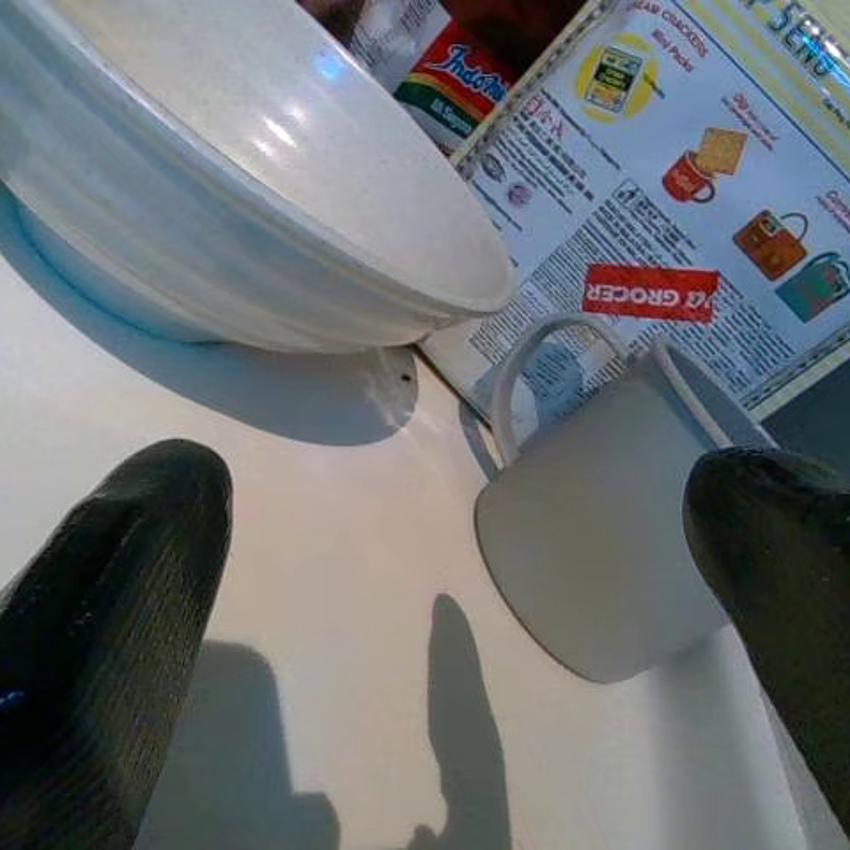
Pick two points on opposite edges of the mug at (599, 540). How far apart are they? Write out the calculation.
Actual size ≈ 9.6 cm
Endpoints: (566, 665), (652, 346)
Size in pixels = √((652 - 566)² + (665 - 346)²) = 330 px
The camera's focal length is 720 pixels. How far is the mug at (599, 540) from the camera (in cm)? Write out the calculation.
Distance = focal length × actual size / size in pixels = 720 × 9.6 / 330 = 20.9 cm
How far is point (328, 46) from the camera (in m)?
0.240
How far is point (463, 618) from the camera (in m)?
0.193
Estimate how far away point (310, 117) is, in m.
0.245
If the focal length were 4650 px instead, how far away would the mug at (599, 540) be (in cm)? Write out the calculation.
Distance = focal length × actual size / size in pixels = 4650 × 9.6 / 330 = 135.3 cm
